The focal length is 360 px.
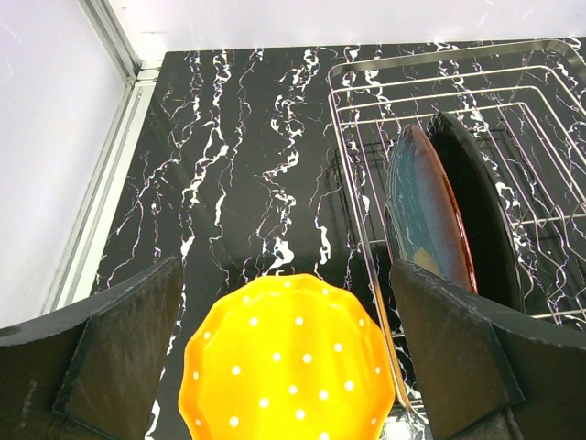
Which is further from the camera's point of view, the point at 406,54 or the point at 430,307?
the point at 406,54

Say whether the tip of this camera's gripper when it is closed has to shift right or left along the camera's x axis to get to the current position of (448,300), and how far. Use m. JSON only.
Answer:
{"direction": "right", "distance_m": 0.044}

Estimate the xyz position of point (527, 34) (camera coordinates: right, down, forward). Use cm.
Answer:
(41.0, -33.1, 61.9)

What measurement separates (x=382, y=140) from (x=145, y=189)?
13.85 inches

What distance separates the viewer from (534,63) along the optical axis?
1.943 ft

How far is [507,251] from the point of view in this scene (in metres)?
0.200

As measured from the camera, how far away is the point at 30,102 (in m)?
0.459

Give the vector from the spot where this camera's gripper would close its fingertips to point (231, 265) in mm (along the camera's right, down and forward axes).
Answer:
(-76, 33, 295)

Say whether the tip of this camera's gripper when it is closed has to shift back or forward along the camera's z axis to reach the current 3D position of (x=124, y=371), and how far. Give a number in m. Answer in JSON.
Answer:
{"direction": "back", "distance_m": 0.053}

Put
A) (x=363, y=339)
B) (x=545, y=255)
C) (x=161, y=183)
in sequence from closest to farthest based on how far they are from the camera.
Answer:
(x=363, y=339), (x=545, y=255), (x=161, y=183)

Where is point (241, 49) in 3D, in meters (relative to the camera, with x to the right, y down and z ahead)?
(-0.098, -0.320, 0.655)

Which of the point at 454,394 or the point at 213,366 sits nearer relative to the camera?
the point at 454,394

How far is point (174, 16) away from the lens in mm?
606

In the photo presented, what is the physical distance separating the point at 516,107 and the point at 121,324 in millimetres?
631

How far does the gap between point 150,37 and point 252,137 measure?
0.972 ft

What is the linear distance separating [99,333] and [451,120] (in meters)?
0.238

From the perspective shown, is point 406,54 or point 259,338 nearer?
point 259,338

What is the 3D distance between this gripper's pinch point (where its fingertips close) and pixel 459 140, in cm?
15.2

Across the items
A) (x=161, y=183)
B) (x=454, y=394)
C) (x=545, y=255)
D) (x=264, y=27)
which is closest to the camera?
(x=454, y=394)

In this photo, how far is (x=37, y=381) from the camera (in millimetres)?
63

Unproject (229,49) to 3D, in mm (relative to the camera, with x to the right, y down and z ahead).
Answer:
(-120, -323, 657)

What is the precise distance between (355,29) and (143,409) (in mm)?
665

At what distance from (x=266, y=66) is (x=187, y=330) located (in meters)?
0.461

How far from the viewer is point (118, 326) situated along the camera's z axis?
92 millimetres

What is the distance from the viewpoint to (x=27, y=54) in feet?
1.490

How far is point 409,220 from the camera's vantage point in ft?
0.828

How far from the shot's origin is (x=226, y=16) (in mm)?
606
